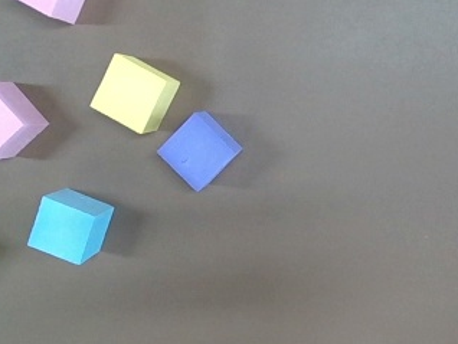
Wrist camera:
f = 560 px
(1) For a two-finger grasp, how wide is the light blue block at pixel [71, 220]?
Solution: Approximately 0.075 meters.
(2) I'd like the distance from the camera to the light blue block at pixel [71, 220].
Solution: The light blue block at pixel [71, 220] sits about 0.600 meters away.
